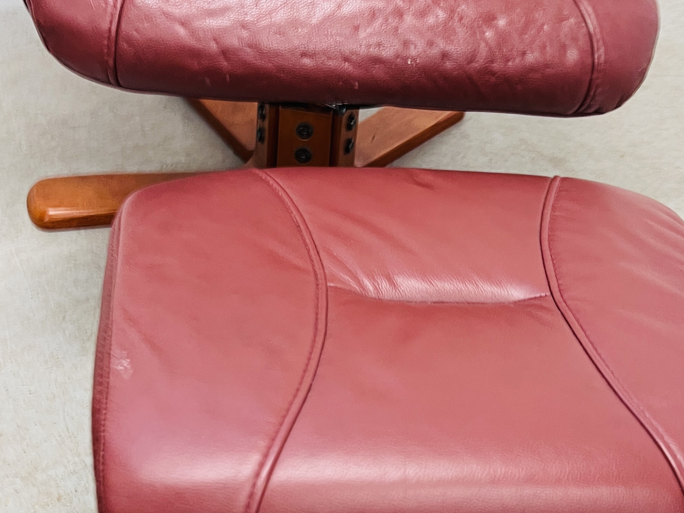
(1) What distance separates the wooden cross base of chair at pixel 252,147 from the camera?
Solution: 1.59 metres.
